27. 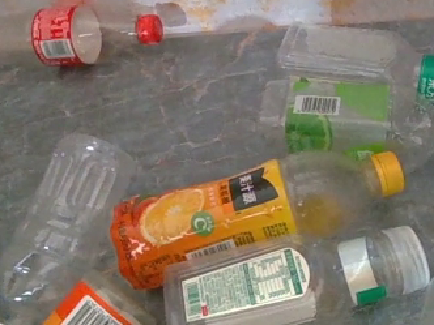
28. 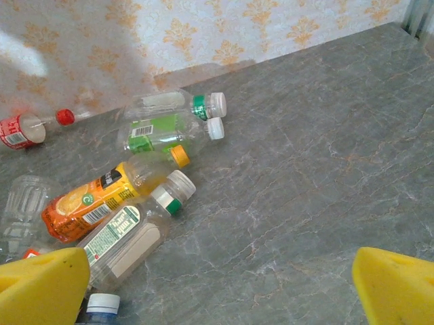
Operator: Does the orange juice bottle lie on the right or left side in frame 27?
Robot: right
